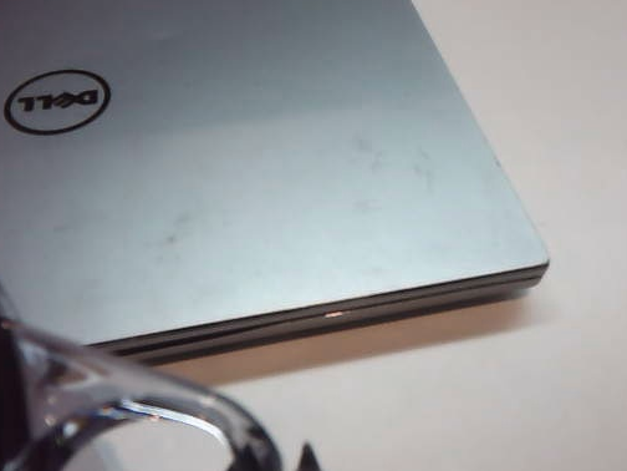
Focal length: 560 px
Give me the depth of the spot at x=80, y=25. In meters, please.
0.261

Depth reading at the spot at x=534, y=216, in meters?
0.220

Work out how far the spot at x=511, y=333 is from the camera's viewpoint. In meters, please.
0.188

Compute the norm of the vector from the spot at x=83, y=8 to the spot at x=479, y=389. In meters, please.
0.241

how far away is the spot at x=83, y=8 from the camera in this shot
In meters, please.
0.270

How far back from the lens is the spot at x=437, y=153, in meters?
0.213

